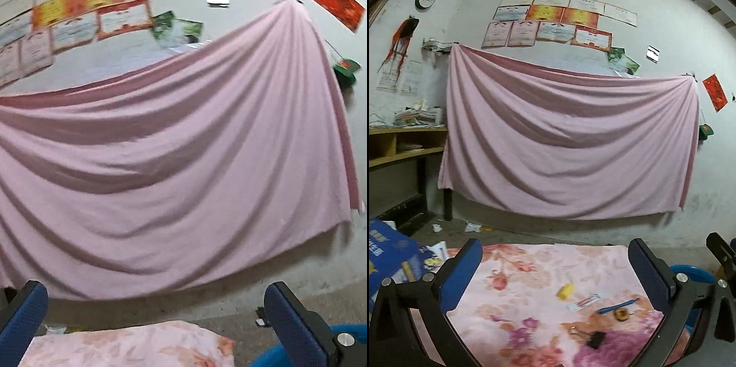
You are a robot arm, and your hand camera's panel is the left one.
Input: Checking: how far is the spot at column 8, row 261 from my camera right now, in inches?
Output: It's 38.2 in away.
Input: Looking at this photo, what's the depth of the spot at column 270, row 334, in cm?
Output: Looks like 91.6 cm.
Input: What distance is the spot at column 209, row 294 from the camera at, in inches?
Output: Estimated at 43.7 in.
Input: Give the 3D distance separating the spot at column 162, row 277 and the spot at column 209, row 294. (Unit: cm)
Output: It comes to 26.9 cm.
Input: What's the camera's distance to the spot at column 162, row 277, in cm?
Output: Estimated at 99.8 cm.
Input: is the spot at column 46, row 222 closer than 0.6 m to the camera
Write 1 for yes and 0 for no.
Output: 0
